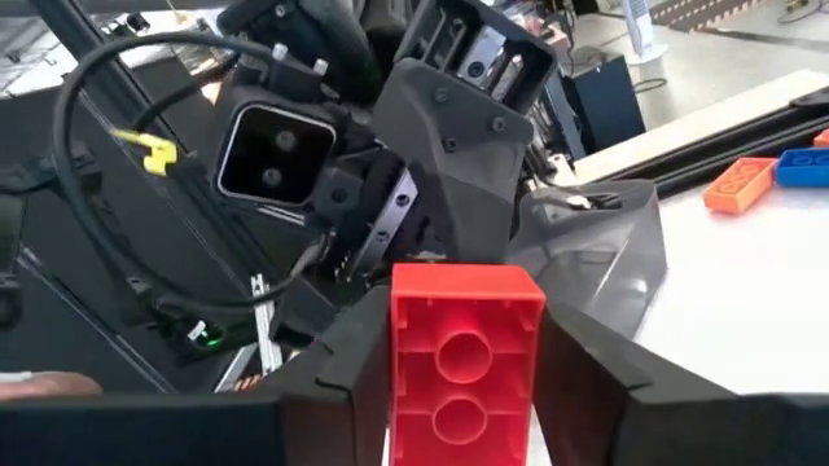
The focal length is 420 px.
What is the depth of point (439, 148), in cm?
14.2
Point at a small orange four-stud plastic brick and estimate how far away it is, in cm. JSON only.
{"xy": [744, 181], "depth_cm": 39.4}
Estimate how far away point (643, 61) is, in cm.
315.9
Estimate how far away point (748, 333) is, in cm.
29.9
